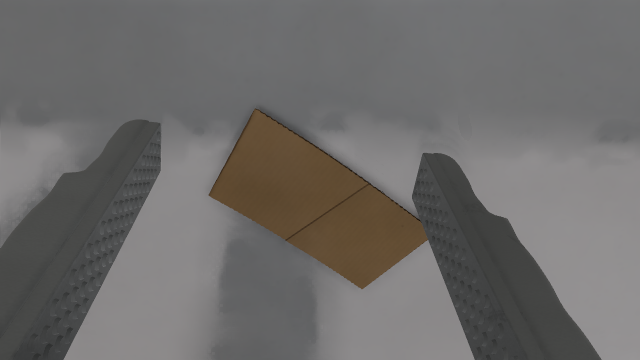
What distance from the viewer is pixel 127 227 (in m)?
0.134

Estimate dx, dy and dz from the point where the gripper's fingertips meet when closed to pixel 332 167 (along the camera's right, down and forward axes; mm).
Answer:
(16, -1, 122)

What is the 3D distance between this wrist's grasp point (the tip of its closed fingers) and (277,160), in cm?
11.9

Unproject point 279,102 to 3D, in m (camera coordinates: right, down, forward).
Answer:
(-0.021, -0.040, 0.274)

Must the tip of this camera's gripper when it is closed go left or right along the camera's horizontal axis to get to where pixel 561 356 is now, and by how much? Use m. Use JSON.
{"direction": "right", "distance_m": 0.051}

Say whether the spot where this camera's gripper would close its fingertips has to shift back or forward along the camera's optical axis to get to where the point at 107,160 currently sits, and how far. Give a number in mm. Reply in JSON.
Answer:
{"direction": "back", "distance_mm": 35}

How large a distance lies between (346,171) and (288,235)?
5.3 centimetres

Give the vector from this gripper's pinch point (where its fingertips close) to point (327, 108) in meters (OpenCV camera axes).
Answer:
(0.013, -0.031, 0.108)

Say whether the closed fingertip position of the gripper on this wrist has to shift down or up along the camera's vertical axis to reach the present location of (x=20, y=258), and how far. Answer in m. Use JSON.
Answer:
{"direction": "down", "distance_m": 0.020}

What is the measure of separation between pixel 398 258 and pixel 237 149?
0.118 metres

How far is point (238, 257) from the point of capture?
318 millimetres

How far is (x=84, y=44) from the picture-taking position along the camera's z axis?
25.6cm

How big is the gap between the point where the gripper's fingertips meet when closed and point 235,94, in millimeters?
115

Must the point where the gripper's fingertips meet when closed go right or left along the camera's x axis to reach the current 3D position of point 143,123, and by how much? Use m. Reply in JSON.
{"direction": "left", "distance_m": 0.043}

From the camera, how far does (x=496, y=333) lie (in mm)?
102

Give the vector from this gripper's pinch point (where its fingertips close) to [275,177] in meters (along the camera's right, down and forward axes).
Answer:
(-0.016, 0.005, 0.123)

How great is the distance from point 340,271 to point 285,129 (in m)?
0.098

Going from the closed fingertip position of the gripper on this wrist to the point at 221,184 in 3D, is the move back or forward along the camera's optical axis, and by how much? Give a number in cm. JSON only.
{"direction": "forward", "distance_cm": 12.4}

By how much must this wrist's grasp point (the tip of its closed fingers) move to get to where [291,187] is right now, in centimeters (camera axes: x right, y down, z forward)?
(-0.7, 1.0, 12.6)

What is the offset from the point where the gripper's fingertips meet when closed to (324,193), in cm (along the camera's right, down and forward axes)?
(1.1, 1.3, 12.9)
